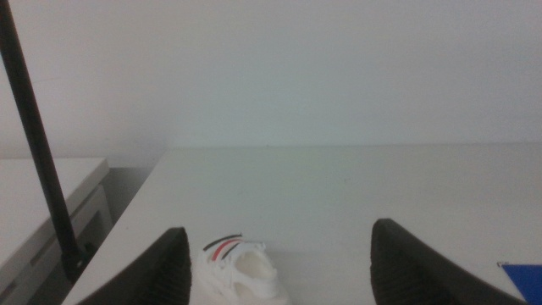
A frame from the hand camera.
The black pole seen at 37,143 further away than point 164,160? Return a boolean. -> false
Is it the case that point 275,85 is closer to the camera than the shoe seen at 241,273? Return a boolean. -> false
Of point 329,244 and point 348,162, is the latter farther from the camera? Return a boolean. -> true
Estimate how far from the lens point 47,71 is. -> ~63.8 centimeters
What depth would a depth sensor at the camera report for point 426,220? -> ~46.6 centimeters
